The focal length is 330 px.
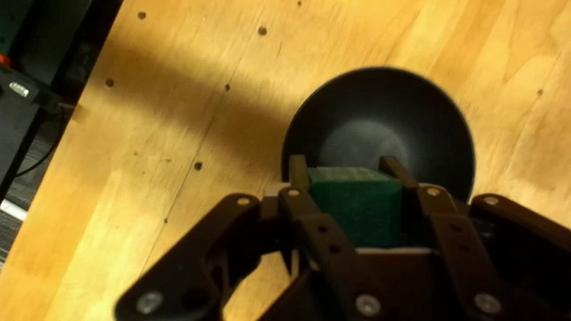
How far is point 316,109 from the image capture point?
310mm

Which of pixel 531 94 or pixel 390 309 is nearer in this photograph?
pixel 390 309

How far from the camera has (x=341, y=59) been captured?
369 mm

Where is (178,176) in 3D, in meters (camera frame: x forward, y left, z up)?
(0.370, 0.123, -0.017)

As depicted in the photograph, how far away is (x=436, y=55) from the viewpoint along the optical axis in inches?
14.38

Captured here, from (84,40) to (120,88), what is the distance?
0.083m

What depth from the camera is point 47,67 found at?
1.249ft

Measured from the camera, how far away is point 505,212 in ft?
0.369

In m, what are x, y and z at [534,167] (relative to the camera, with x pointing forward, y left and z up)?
(0.358, -0.270, -0.007)

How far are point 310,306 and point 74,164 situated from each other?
38.7 centimetres

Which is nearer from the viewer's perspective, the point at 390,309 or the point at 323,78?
the point at 390,309

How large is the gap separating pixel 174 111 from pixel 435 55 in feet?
0.984

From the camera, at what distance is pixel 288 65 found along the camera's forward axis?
371 millimetres

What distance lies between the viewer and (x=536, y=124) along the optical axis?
1.180ft

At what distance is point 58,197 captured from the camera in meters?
0.373

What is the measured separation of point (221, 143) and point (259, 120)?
0.050m

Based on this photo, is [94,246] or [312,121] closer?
[312,121]
